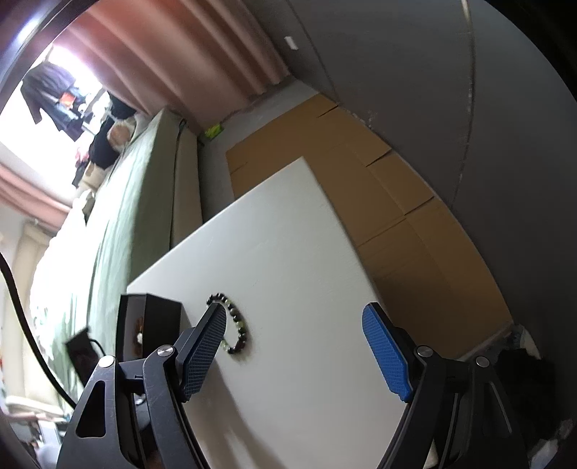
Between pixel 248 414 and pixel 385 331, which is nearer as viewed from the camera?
pixel 385 331

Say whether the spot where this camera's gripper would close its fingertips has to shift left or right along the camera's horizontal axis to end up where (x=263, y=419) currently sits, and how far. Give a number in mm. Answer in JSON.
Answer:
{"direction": "left", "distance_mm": 29}

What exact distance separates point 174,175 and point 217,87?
0.748 m

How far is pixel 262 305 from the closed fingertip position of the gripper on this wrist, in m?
0.097

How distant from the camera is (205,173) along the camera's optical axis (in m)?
1.243

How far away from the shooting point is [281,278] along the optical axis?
0.721 feet

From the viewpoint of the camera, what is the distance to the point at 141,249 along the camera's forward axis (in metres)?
0.503

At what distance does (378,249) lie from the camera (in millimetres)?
618

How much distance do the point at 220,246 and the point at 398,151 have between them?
0.714 m

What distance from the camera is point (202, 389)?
0.212m

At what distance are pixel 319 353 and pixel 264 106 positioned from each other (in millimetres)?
1489

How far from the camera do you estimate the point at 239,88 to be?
1164 millimetres

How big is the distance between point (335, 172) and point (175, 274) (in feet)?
2.203

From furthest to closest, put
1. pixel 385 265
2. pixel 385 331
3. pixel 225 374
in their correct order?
pixel 385 265 → pixel 225 374 → pixel 385 331

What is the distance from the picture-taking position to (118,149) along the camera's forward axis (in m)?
1.200

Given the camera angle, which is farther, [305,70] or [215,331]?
[305,70]

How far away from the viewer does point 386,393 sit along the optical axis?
13.6cm

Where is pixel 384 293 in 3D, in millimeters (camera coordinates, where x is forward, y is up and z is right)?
(566, -126, 255)

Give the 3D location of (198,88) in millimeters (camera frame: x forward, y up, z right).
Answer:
(1069, 1018, -598)

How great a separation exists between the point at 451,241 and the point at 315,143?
2.218 feet

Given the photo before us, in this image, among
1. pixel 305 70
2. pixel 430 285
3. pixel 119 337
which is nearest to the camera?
pixel 119 337

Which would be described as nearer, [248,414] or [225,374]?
[248,414]

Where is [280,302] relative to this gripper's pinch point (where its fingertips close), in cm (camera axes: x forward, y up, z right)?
(8.1, -1.6, -1.2)

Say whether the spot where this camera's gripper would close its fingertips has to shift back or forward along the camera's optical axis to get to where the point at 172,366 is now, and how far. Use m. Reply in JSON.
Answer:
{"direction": "back", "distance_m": 0.062}

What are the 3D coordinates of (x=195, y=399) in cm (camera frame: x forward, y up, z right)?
(21.0, -18.8, -11.9)

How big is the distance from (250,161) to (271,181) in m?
0.879

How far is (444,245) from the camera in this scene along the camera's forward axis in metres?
0.527
